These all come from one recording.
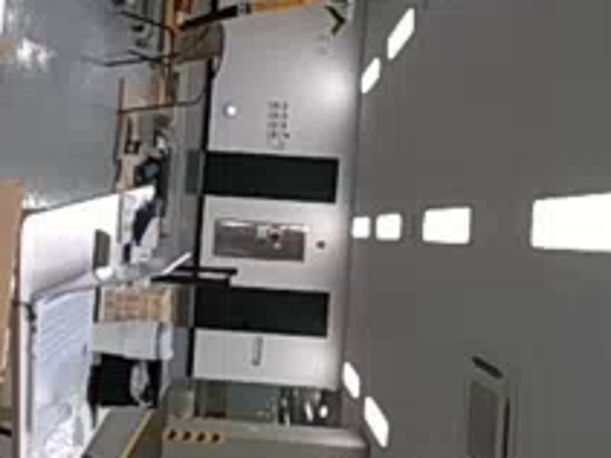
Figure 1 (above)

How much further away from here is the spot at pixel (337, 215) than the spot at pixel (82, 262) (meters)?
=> Roughly 8.39 m
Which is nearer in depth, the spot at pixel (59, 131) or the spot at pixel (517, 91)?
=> The spot at pixel (59, 131)
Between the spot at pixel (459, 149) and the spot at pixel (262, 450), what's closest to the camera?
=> The spot at pixel (459, 149)
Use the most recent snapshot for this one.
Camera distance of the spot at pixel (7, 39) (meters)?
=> Roughly 2.59 m
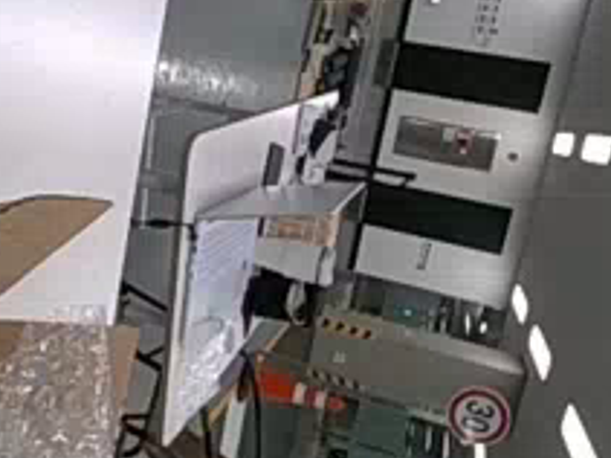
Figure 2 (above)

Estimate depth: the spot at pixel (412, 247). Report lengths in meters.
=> Roughly 9.83 m
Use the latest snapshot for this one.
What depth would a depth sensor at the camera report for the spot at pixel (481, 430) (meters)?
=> Roughly 4.84 m
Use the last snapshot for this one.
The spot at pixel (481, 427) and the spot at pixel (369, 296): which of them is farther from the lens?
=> The spot at pixel (369, 296)
